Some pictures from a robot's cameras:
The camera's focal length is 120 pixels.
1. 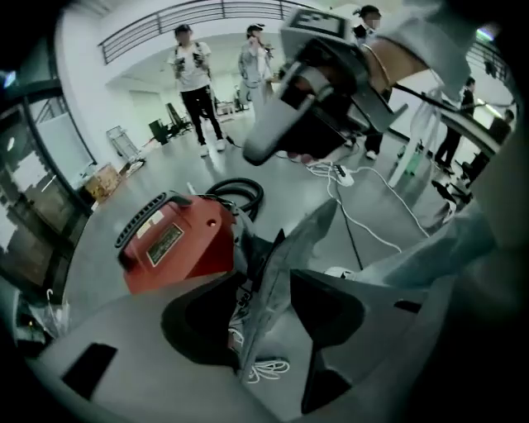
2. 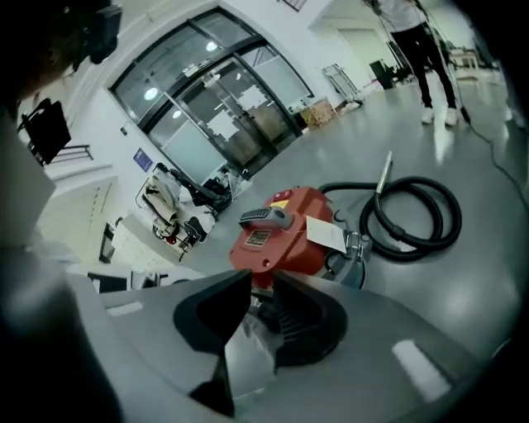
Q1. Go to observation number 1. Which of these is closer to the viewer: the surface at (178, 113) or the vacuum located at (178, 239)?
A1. It looks like the vacuum located at (178, 239) is nearer.

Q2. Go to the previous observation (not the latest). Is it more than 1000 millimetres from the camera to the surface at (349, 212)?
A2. no

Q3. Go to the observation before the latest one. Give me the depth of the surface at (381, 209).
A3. Looks like 636 millimetres.

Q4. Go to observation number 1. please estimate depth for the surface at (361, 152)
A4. 1141 millimetres.

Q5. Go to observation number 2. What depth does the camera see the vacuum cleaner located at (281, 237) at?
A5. 212 millimetres from the camera.

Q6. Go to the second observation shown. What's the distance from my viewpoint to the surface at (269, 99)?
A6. 2226 millimetres from the camera.

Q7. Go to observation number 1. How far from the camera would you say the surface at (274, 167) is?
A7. That's 1046 millimetres.

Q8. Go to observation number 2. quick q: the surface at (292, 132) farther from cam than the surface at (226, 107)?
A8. yes

